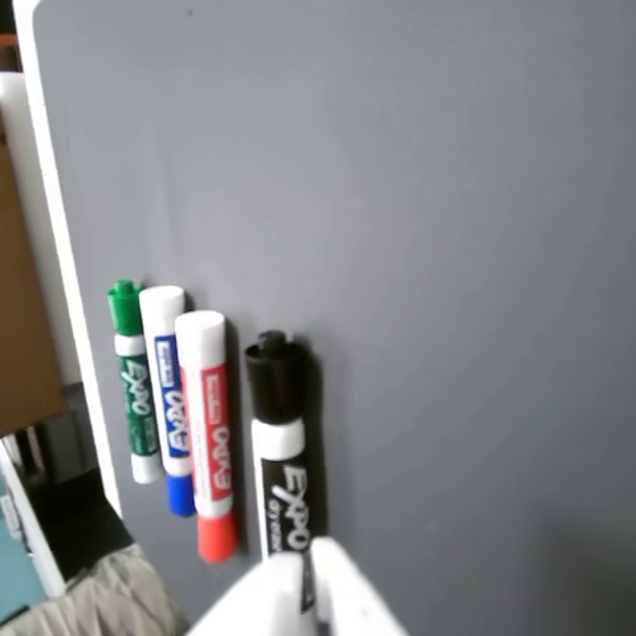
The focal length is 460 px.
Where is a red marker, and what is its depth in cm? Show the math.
Position in the image: (198, 330)
Endpoints: (190, 437), (230, 435)
Apparent size = √((230 - 190)² + (437 - 435)²) = 40 px
Real size ≈ 1.6 cm
Distance from the camera = focal length × real size / apparent size = 460 × 1.6 / 40 = 18.4 cm
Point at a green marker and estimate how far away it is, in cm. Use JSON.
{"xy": [130, 347], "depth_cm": 24.3}
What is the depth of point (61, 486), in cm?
175.8
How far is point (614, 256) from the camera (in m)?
0.072
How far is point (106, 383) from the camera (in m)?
0.354
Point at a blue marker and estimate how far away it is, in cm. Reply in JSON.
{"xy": [163, 304], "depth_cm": 19.3}
